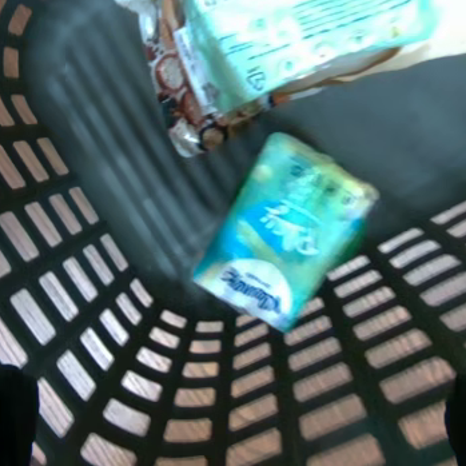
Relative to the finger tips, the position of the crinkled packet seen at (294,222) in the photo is higher.
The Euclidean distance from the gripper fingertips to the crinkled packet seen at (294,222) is 10.0 centimetres.
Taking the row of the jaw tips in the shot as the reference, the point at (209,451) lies below it.
